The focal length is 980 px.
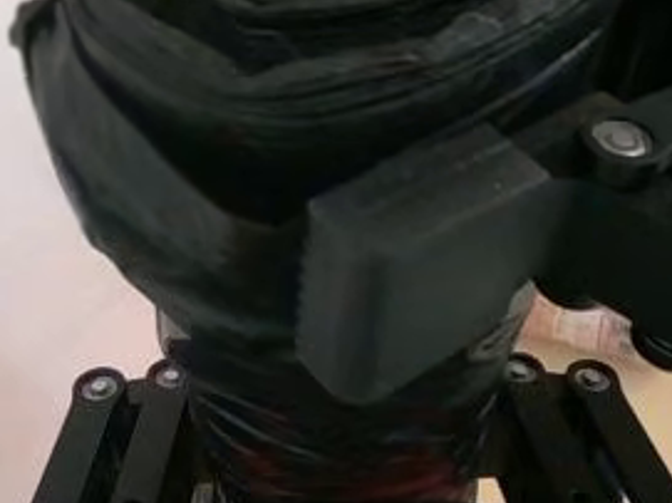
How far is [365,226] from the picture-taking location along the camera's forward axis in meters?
0.078

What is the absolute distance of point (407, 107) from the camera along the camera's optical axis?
3.22 inches

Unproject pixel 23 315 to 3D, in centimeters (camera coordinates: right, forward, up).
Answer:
(-9.1, 28.4, -1.9)

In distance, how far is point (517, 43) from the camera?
0.277 feet

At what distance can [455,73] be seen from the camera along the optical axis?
82 millimetres

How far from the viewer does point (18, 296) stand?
0.280m

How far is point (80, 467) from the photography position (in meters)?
0.135

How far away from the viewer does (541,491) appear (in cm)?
13.8

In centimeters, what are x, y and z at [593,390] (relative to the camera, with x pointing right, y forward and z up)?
(3.9, 14.9, -2.1)

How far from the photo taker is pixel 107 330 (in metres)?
0.320

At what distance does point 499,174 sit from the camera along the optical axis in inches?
3.25
